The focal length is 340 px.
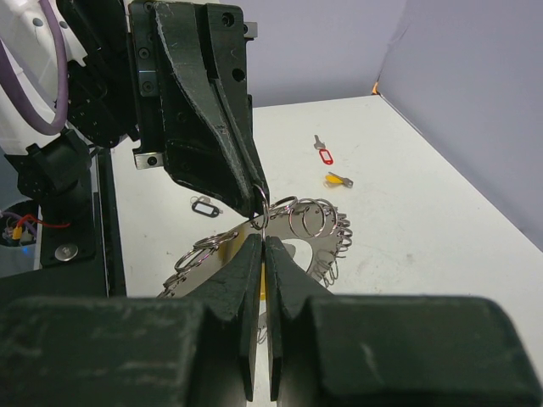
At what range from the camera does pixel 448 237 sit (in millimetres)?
596

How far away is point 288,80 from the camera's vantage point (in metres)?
0.84

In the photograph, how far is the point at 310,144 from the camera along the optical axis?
73.4 centimetres

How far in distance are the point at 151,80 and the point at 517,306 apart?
1.990 feet

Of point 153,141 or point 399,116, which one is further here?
point 399,116

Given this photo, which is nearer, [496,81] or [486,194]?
[496,81]

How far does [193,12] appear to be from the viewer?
178 mm

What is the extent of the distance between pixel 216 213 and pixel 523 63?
0.60 metres

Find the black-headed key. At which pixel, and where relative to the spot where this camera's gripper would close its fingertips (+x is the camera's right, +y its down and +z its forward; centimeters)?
(204, 206), offset (-10.9, -1.2, 42.5)

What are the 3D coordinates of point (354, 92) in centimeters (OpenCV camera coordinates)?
(24.0, -31.1, 94.6)

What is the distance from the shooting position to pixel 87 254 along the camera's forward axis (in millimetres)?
475

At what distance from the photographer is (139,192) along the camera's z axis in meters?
0.58

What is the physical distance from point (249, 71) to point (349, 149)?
29.6 centimetres

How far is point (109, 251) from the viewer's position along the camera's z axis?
0.50 meters

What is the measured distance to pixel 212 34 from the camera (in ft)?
0.59

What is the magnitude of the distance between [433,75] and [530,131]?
0.26m

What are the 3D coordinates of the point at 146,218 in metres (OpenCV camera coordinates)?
(-0.201, 0.026, 0.544)

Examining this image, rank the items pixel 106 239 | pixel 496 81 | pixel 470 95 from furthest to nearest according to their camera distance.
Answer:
1. pixel 470 95
2. pixel 496 81
3. pixel 106 239
